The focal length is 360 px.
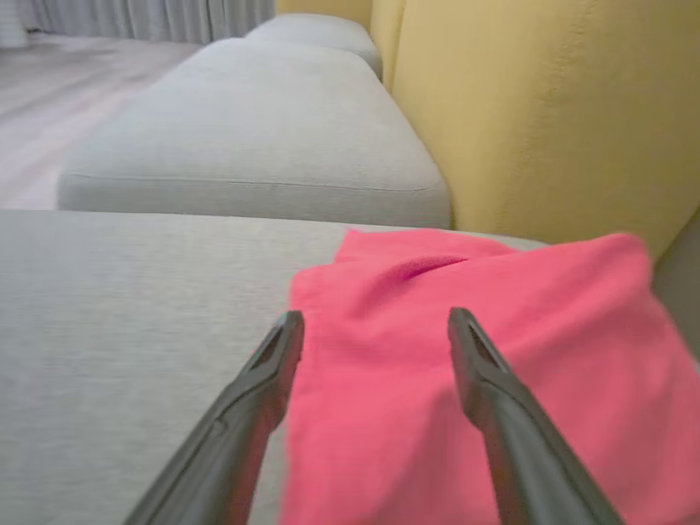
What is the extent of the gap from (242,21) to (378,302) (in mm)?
3467

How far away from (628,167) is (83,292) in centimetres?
54.9

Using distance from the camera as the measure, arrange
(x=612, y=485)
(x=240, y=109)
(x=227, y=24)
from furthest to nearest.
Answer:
(x=227, y=24) > (x=240, y=109) > (x=612, y=485)

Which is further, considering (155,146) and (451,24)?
(451,24)

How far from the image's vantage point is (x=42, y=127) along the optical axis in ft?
4.716

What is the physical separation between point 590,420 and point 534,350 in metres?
0.041

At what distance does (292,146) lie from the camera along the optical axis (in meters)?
0.530

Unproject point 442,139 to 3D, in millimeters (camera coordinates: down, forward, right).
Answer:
(-221, 658, 168)

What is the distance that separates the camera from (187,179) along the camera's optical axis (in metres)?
0.478

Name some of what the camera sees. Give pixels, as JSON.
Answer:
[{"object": "folded garment", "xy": [562, 350]}]

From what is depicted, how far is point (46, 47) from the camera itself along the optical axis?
2.557 metres

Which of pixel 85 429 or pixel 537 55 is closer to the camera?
pixel 85 429

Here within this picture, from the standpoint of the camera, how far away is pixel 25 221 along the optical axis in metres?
0.302

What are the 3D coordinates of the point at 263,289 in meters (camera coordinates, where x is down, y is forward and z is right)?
(0.019, 0.250, -0.059)

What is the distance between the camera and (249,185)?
0.486 m

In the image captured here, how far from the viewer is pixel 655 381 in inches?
6.45

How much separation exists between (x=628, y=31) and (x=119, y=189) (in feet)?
1.920

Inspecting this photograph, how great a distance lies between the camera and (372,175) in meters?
0.514
